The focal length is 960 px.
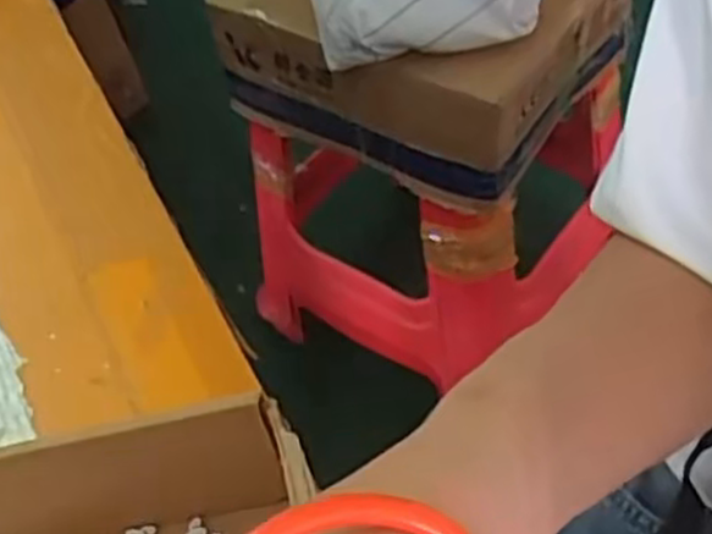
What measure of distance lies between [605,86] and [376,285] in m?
0.329

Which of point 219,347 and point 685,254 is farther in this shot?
point 219,347

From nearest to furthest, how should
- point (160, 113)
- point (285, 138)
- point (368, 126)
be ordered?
point (368, 126) → point (285, 138) → point (160, 113)

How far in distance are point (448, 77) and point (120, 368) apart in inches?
18.27

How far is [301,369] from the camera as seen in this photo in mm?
1426

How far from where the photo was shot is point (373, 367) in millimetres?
1442

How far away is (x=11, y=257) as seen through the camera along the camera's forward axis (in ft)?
1.547

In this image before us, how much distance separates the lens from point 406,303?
1058 millimetres

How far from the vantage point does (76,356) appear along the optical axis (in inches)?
17.08

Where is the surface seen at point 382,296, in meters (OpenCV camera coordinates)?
(0.030, 0.032, 1.075)

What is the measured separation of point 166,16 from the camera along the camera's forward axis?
71.68 inches

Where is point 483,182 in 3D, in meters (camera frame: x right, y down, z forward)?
(0.114, -0.076, 0.862)

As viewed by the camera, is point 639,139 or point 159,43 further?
point 159,43

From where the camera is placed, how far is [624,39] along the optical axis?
3.226 ft

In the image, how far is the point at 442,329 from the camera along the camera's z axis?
1.059m

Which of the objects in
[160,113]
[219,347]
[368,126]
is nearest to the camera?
[219,347]

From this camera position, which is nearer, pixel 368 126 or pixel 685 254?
pixel 685 254

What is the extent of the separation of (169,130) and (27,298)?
1.314 metres

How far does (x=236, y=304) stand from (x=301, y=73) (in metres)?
0.509

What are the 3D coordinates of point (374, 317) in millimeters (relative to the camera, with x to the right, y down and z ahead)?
(21, 57, 1105)

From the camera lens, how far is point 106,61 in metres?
1.602

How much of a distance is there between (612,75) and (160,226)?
66.3 centimetres

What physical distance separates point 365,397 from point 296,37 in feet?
2.261
